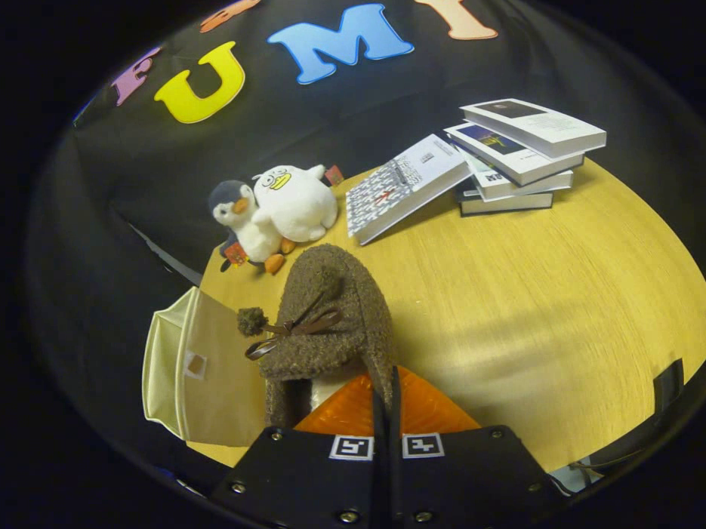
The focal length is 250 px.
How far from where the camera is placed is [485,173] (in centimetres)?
32.0

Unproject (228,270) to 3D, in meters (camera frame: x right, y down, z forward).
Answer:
(-0.363, 0.016, 0.656)

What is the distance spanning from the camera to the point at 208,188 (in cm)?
70.8

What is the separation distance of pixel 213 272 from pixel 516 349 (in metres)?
0.81

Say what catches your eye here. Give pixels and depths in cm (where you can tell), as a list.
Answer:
- cream storage box (198, 370): 25.2 cm
- stacked books (523, 155): 27.2 cm
- wooden table (537, 294): 24.8 cm
- brown fuzzy shoe (331, 324)

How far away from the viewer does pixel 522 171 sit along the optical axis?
25.7 cm

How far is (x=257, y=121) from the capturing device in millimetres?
571

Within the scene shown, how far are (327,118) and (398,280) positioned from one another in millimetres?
569

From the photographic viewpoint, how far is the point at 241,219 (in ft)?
1.51

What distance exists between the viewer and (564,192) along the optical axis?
0.29 metres

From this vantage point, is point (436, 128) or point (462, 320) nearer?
point (462, 320)

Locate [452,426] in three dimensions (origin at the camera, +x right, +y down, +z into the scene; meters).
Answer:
(0.037, 0.074, 0.072)

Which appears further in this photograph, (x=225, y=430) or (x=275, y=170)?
(x=275, y=170)

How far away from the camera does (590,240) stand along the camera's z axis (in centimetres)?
23.4

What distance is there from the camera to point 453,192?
409 millimetres

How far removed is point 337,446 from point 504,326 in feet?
0.88

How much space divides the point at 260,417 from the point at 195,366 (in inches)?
5.62

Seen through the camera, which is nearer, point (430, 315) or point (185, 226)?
point (430, 315)
